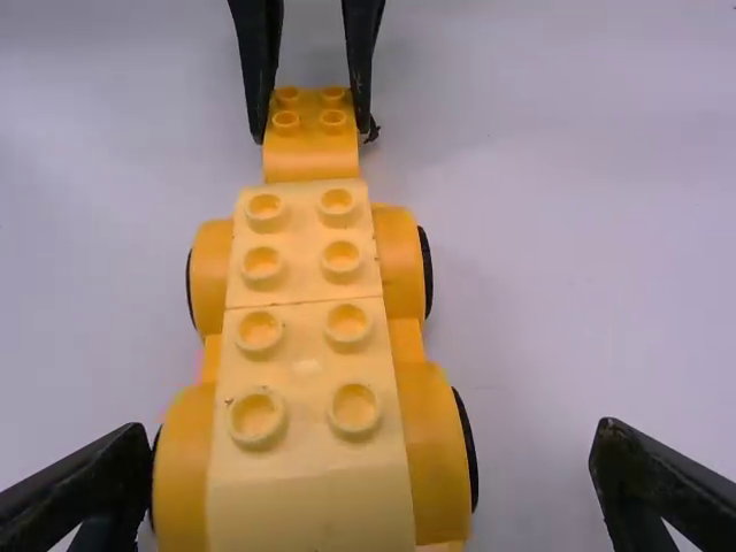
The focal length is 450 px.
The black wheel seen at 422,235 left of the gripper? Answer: No.
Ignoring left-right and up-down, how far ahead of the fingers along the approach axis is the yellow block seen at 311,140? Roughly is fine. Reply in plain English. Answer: Looking down the gripper's axis, the fingertips are behind the yellow block seen at 311,140 by 8 cm.
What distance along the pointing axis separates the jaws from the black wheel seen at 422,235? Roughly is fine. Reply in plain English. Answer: The axial distance from the jaws to the black wheel seen at 422,235 is 4 cm.
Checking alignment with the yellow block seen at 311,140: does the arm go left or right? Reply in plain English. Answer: With the gripper as reference, the yellow block seen at 311,140 sits to the left.
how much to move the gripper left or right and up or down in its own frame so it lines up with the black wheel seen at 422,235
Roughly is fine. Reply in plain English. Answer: The in-plane displacement from the gripper axis to the black wheel seen at 422,235 amounts to 1 cm right and 3 cm up.
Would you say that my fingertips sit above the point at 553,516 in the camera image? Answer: Yes.
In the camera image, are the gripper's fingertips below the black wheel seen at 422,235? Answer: Yes.
